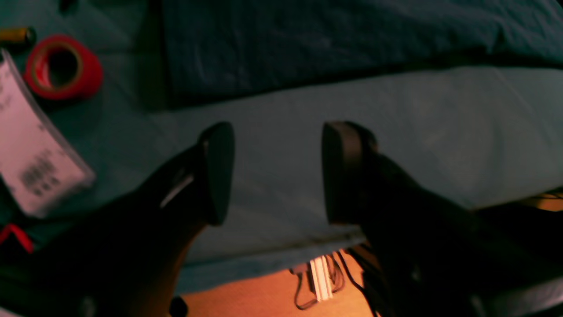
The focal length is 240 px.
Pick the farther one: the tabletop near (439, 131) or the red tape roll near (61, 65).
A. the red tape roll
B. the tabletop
B
